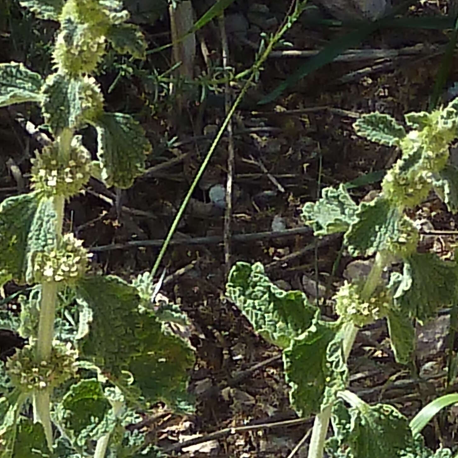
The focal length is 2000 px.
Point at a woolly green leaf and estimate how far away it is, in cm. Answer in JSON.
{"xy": [133, 342], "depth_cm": 70.8}
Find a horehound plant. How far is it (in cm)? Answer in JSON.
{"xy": [51, 441], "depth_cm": 76.6}
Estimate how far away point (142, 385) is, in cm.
76.3
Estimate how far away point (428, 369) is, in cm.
118.1
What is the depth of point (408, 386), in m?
1.164
